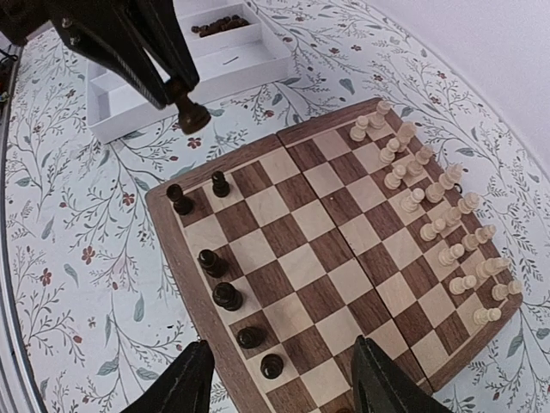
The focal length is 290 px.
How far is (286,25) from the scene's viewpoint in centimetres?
42.5

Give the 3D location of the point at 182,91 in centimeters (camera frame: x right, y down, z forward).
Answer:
(-4.1, -5.0, 11.9)

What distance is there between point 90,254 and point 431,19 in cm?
62.2

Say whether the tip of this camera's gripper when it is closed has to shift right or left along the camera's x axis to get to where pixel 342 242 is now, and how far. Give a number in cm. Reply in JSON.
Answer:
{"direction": "right", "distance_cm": 5.5}

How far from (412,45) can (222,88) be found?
34.3cm

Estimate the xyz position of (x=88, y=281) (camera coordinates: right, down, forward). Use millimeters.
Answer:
(-187, 77, 245)

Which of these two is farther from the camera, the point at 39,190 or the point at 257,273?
the point at 39,190

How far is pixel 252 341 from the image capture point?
197 mm

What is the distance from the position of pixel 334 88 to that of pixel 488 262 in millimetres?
276

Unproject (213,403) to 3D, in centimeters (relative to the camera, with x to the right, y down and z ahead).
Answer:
(-5.3, 16.8, 20.5)

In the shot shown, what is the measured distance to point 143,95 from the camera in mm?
115

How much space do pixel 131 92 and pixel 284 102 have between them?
0.212m

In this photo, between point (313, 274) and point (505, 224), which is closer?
point (313, 274)

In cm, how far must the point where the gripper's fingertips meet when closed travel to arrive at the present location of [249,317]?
13.0

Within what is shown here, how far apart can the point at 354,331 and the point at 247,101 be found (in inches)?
10.97

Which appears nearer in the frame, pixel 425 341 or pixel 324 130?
pixel 425 341

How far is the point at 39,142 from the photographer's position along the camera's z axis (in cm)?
31.8

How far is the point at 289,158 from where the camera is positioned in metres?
0.277

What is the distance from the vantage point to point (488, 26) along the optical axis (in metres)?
0.314

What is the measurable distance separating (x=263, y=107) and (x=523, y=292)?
1.261 feet

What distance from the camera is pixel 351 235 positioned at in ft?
0.807

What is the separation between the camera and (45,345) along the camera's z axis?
0.211m

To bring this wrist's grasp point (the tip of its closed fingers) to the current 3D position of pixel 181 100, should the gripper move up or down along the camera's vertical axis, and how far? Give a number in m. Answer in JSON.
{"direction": "up", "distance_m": 0.099}

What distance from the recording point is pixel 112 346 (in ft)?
0.722

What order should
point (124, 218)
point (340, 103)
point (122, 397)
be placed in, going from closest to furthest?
1. point (122, 397)
2. point (124, 218)
3. point (340, 103)

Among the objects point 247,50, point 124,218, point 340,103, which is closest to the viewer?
point 124,218

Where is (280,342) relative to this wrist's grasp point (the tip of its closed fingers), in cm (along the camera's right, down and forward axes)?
(0.2, 5.3, 11.5)
